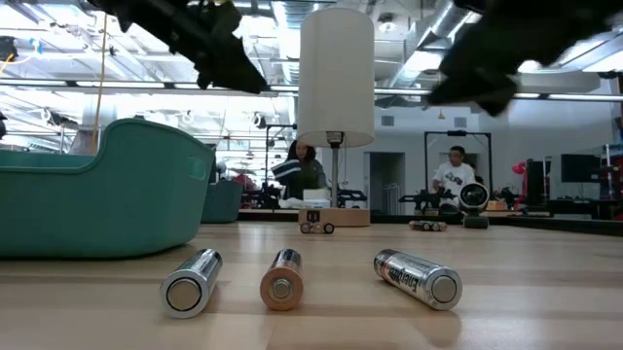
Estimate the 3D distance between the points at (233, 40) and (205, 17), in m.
0.055
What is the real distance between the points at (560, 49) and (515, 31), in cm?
6.7
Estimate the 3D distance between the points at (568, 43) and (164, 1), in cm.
46.7
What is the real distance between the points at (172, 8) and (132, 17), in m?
0.056
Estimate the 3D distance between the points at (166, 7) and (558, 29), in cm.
45.1
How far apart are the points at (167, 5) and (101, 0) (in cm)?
8.9
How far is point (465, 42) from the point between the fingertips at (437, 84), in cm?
3.4
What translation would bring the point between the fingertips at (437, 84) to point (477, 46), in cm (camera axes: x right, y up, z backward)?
1.6, 1.8, 2.7
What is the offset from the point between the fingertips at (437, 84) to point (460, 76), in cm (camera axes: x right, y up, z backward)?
2.9, 1.3, -2.4
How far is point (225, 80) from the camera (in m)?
0.516
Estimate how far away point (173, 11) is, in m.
0.443
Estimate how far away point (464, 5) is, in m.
0.291
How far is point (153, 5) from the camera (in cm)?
43.2
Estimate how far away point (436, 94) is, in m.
0.259
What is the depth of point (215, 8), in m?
0.471
